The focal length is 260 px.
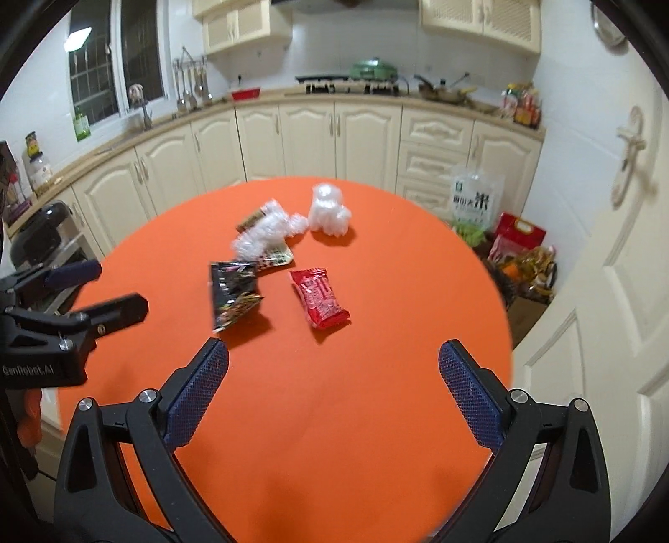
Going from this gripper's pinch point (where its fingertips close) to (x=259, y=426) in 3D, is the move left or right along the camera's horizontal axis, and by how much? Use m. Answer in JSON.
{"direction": "left", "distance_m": 0.048}

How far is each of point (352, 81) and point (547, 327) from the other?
1.491 metres

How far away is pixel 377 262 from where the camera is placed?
253mm

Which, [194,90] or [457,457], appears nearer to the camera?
[457,457]

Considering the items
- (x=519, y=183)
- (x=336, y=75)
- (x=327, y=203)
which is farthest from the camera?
(x=336, y=75)

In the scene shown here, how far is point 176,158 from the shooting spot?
116.6 centimetres

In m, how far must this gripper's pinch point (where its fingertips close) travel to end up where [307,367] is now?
0.058

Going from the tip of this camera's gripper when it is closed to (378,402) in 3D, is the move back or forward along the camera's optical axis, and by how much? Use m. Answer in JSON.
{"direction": "forward", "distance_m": 0.021}

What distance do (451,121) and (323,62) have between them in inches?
41.93

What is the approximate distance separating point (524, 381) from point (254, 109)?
1.889 meters

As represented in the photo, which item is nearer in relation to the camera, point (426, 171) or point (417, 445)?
point (417, 445)

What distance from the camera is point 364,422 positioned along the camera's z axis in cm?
14.1

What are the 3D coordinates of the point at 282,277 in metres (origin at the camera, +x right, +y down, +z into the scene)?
(-0.047, 0.009, 0.239)

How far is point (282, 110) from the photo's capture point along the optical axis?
1.317 metres

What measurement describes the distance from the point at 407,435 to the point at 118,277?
35.7cm

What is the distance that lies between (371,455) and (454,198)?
1294 mm

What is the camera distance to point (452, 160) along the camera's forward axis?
1121 millimetres

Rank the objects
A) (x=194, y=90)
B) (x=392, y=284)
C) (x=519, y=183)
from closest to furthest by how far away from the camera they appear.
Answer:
(x=392, y=284)
(x=519, y=183)
(x=194, y=90)

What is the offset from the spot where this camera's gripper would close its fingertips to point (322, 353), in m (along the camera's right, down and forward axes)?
(-0.009, 0.026, 0.051)

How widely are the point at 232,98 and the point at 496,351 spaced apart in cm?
204.8

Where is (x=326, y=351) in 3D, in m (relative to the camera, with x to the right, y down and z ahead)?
(-0.005, 0.061, 0.182)

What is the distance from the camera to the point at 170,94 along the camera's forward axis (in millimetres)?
1269

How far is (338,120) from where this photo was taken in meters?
1.240

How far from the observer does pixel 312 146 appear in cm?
140.4

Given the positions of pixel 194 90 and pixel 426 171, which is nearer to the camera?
pixel 426 171

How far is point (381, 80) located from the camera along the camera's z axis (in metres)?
1.117

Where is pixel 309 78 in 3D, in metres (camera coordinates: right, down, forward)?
(-0.142, -1.150, 1.254)
